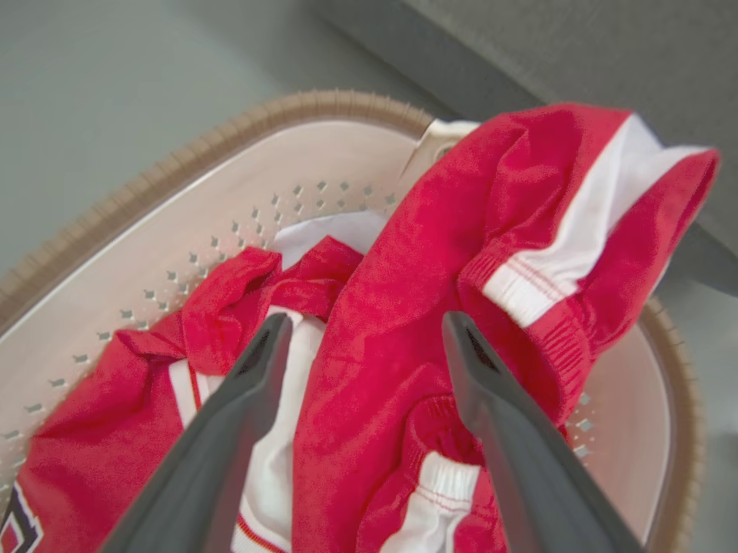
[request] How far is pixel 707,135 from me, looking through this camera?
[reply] 0.215 metres.
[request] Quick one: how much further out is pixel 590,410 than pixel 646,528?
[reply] 0.051 metres.
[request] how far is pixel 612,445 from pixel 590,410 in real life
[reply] 0.021 metres.
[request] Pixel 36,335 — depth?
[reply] 0.133 metres.
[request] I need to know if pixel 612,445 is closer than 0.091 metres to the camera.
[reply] Nope.
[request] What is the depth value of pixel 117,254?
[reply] 0.146 metres.
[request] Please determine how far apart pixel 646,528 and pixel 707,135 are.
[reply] 0.214 metres.
